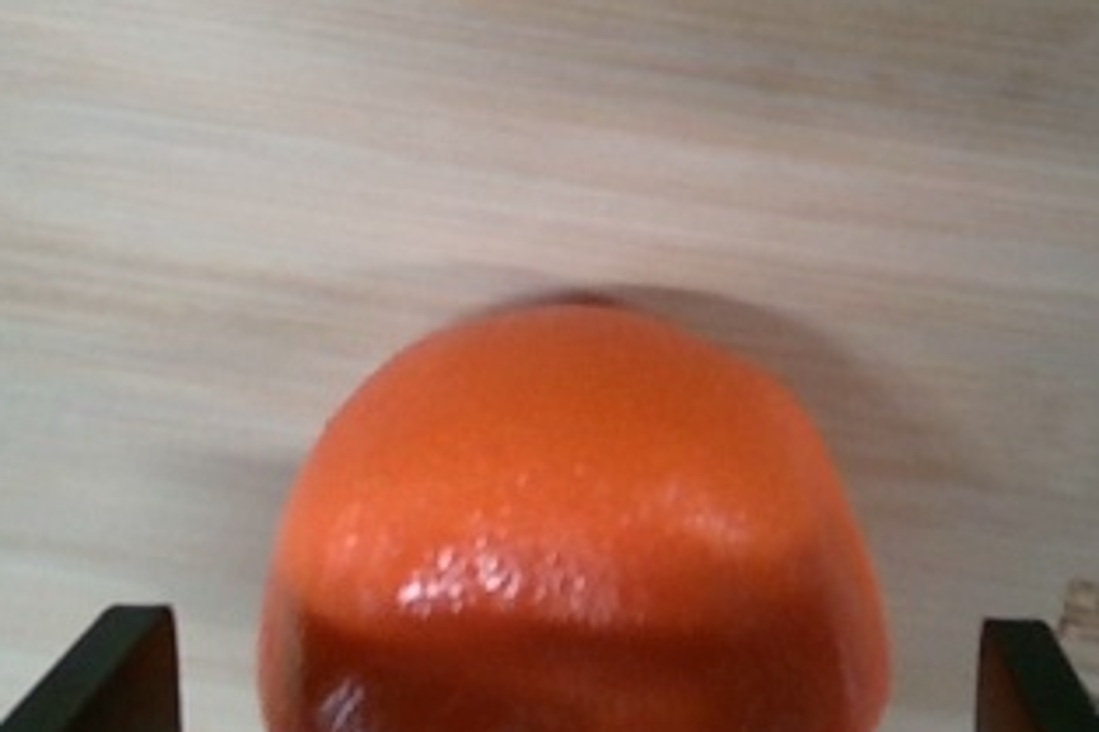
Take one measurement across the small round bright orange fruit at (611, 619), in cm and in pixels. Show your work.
Real size ~ 7.2 cm
Edges: (263, 689), (871, 567)
Apparent size = sqrt((871 - 263)**2 + (689 - 567)**2) = 620 px
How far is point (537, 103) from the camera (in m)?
0.179
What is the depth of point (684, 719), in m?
0.143
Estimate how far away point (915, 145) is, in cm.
17.7
